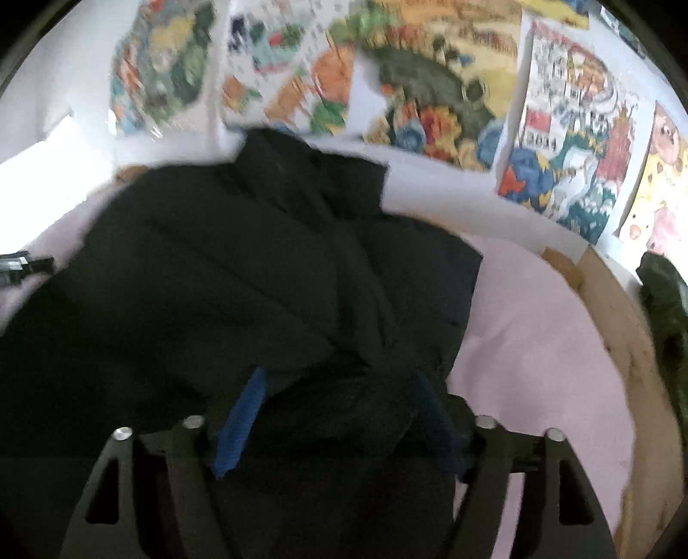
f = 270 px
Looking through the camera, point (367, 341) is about 0.188 m away.
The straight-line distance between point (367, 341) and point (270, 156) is 0.285 m.
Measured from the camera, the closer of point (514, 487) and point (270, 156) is point (514, 487).
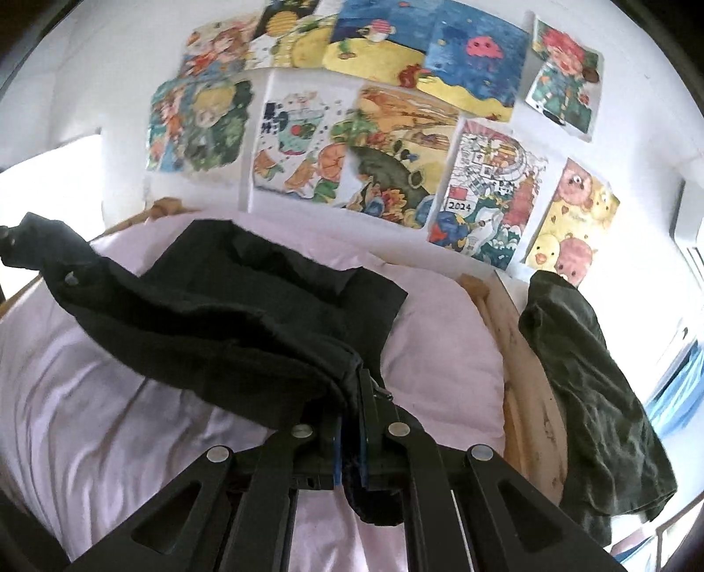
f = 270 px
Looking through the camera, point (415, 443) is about 0.068 m away.
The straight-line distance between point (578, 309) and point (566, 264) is 0.296 m.
